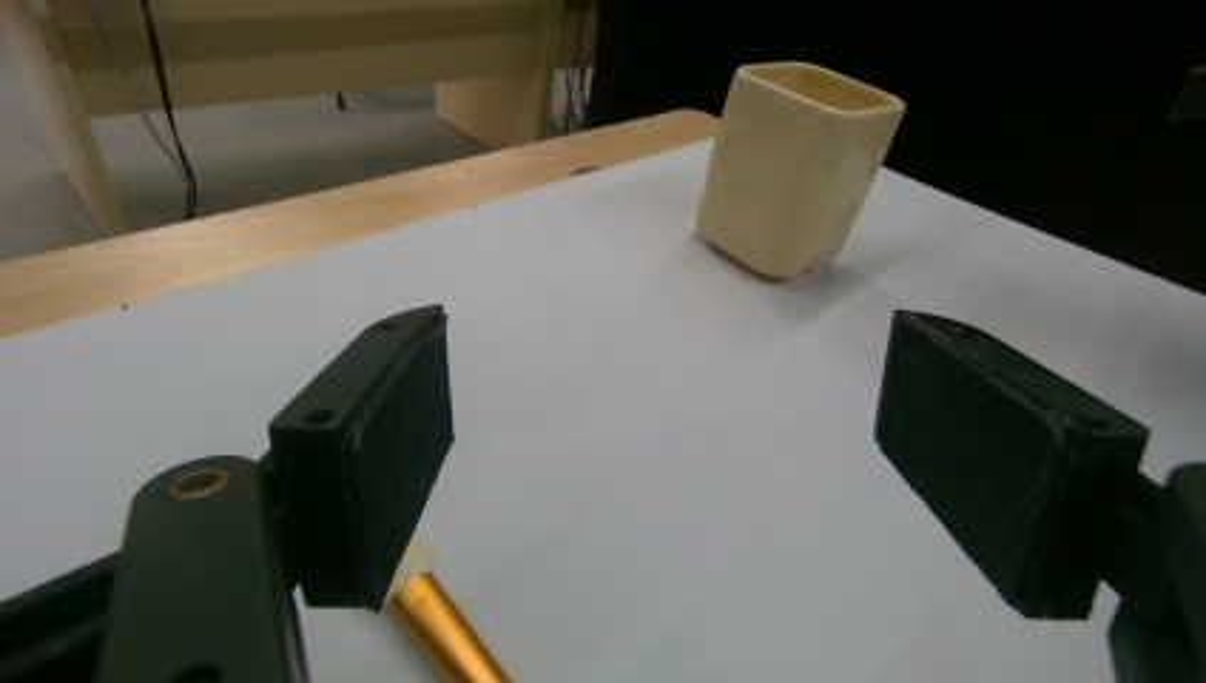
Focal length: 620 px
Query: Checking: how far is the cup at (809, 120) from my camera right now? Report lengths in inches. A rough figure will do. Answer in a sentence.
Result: Seen from the camera, the cup at (809, 120) lies at a depth of 13 inches.
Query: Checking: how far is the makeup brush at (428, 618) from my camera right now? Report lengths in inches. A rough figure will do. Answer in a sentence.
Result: Seen from the camera, the makeup brush at (428, 618) lies at a depth of 7 inches.
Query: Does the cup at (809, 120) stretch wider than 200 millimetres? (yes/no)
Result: No.
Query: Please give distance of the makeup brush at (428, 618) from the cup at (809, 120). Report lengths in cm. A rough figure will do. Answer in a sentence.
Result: From the makeup brush at (428, 618) to the cup at (809, 120) it is 30 centimetres.
